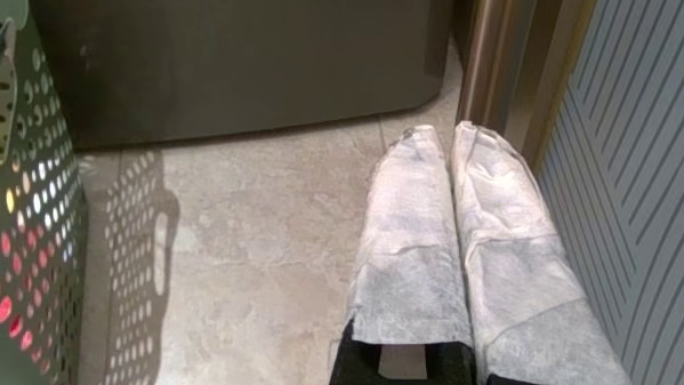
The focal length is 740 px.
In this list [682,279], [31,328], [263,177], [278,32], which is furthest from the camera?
[263,177]

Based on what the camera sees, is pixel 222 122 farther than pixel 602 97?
Yes

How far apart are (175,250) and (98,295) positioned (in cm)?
9.4

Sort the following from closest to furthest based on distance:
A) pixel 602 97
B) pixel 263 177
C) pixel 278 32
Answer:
pixel 602 97 < pixel 278 32 < pixel 263 177

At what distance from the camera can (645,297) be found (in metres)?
0.339

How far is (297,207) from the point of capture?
0.886m

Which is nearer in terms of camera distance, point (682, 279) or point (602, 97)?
point (682, 279)

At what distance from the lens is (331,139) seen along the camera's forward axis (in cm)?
94.3

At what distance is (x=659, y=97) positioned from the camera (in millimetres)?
304

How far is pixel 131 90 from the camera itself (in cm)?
84.4

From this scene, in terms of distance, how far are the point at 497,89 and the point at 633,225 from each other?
0.095 m

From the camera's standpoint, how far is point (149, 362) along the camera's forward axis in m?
0.775

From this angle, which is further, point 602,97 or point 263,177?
point 263,177

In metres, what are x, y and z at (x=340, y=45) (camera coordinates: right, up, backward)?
(0.000, 0.167, -0.827)

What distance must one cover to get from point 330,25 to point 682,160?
0.558 meters

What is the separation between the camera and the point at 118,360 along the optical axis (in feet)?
2.551

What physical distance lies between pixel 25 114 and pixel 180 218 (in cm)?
27.3

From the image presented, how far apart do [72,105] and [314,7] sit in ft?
1.004

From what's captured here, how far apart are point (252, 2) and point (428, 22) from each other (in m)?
0.200

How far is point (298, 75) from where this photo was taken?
0.855 meters

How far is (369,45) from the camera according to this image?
2.737 feet

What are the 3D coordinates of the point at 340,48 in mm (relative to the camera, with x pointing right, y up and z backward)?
(0, 164, -830)

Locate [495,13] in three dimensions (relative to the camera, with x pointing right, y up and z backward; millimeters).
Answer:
(61, 72, -288)
